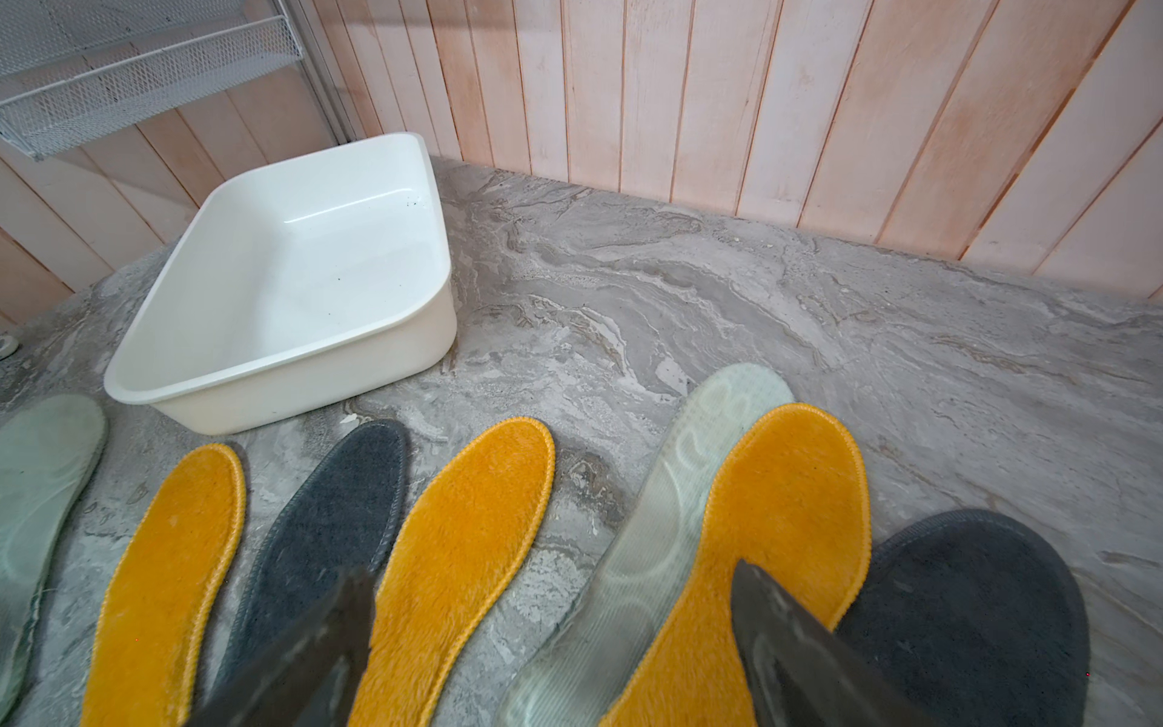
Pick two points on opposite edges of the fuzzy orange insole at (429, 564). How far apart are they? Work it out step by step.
Real size ≈ 6.8 cm
Edge pixels: (395, 544), (493, 602)
Apparent size = √((493 - 395)² + (602 - 544)²) = 114 px
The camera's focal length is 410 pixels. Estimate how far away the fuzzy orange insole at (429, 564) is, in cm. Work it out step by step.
Distance from the camera = focal length · real size / apparent size = 410 · 6.8 / 114 = 24.5 cm
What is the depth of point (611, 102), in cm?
47.2
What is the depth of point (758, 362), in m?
0.312
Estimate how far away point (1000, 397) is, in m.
0.268
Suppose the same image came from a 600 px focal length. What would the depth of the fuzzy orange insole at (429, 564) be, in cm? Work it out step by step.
Distance from the camera = focal length · real size / apparent size = 600 · 6.8 / 114 = 35.8 cm
